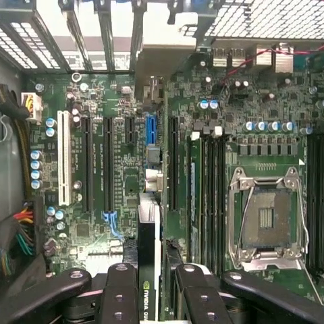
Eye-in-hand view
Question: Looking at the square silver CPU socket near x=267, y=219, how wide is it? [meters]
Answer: 0.078 meters

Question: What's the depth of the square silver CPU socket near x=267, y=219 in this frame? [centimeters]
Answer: 26.5 centimeters

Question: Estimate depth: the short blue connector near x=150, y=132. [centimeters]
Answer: 24.9 centimeters

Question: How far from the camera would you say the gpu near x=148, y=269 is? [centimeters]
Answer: 12.8 centimeters

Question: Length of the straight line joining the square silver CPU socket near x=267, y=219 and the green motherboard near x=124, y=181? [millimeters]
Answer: 148 millimeters

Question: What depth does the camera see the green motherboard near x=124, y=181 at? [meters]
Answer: 0.257 meters

